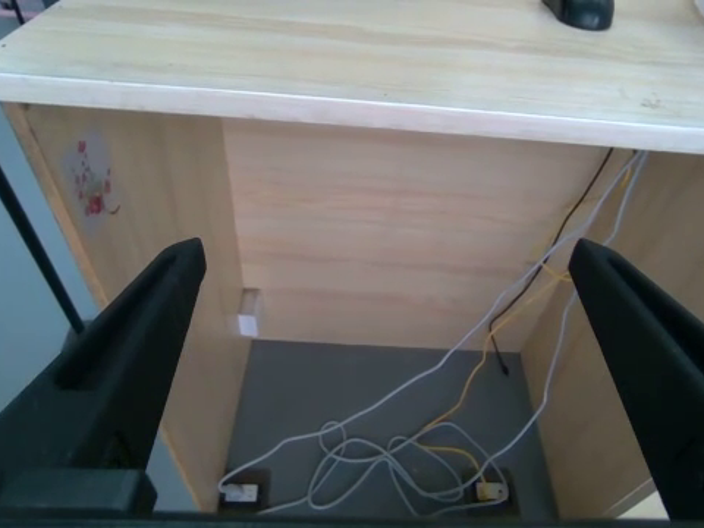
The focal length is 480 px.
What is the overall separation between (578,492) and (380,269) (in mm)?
615

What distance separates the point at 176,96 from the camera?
0.968 feet

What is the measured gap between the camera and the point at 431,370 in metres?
1.236

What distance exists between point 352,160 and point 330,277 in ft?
1.040

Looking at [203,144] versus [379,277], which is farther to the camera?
[379,277]

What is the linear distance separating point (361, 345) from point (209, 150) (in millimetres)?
681

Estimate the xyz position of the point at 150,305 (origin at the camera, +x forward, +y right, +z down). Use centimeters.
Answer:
(10.6, -4.4, 0.9)

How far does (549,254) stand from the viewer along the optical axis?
3.410 ft

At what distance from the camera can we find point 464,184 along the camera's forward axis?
3.033ft

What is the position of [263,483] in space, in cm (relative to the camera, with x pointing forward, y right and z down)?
(104.1, -19.1, 47.8)

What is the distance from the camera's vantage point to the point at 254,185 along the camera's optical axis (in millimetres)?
930

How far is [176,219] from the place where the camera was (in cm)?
65.4

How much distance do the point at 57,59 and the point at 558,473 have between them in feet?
3.791

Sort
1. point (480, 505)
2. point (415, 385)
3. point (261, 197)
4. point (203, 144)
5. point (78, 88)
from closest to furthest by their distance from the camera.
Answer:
point (78, 88) < point (203, 144) < point (261, 197) < point (480, 505) < point (415, 385)

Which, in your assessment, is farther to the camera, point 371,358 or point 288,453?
point 371,358

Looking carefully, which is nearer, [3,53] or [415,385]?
[3,53]

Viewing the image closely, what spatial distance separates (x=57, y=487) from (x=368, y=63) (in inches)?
12.72

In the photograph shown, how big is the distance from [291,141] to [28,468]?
83.6 cm

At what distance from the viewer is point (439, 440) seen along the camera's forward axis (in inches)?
44.25

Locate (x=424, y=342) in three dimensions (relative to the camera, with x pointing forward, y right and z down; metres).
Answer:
(1.279, 0.194, 0.211)

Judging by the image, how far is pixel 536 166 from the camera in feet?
2.928

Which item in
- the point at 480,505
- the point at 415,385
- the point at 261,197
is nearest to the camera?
the point at 261,197

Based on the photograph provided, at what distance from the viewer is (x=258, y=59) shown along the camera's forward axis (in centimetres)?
32.9
